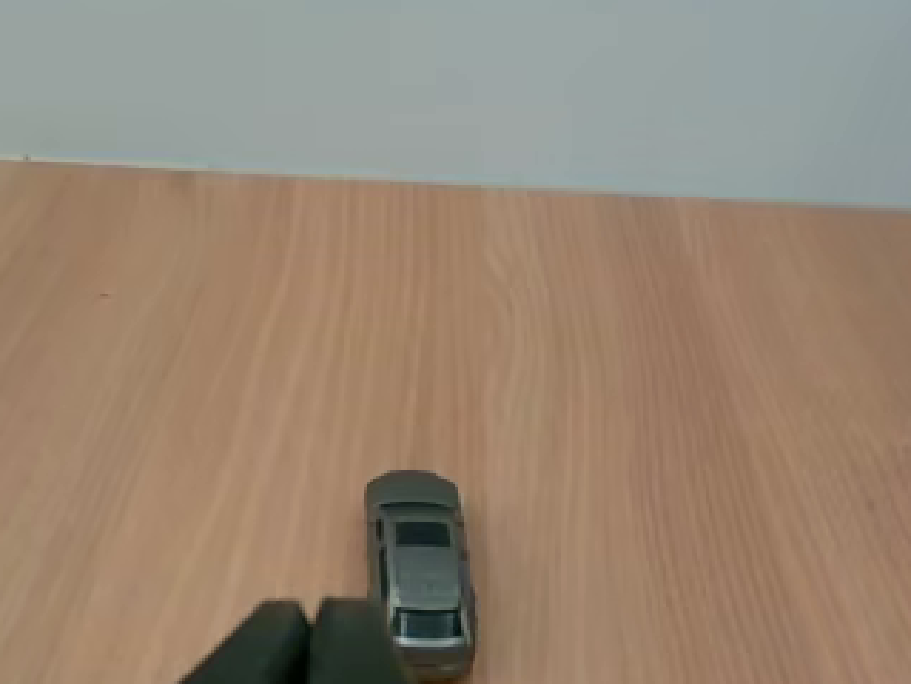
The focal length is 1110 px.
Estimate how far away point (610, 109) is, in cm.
46.4
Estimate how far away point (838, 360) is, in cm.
39.1
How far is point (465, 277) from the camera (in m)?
0.423
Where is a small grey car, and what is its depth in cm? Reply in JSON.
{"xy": [419, 574], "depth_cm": 27.0}
